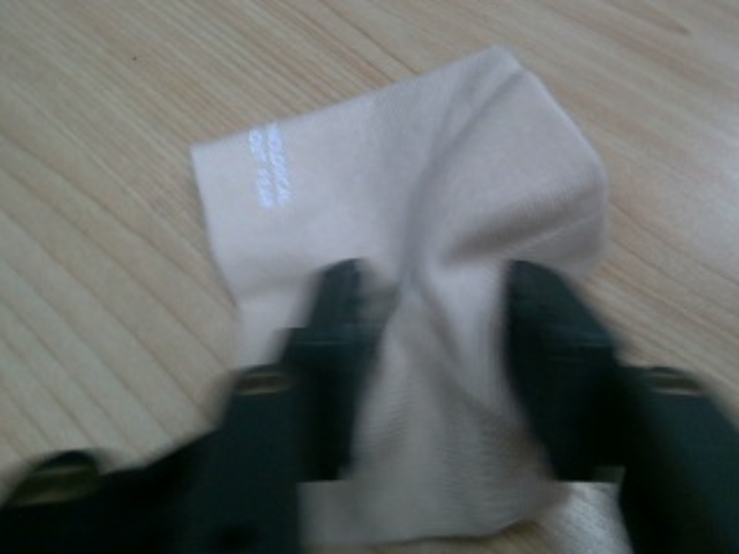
> Between pixel (668, 128) and pixel (146, 448), how far is it (mm)?
About 153 mm, straight-line.
> I want the one farther from the camera, pixel (146, 448) or pixel (668, 128).
That's pixel (668, 128).
> Along the viewing direction, how far away is pixel (495, 28) (mm)?
153 mm, roughly.
> Report the depth value at pixel (121, 416). [mm]
Close to 108 mm.
> What's the distance to pixel (174, 61) from the camera position (mm)?
152 mm or so.
> Guess how far pixel (546, 296) is from the lens. [mm]
Somewhere near 75 mm.
> Tell me the distance between the camera and pixel (79, 444). [mm]
106 mm.
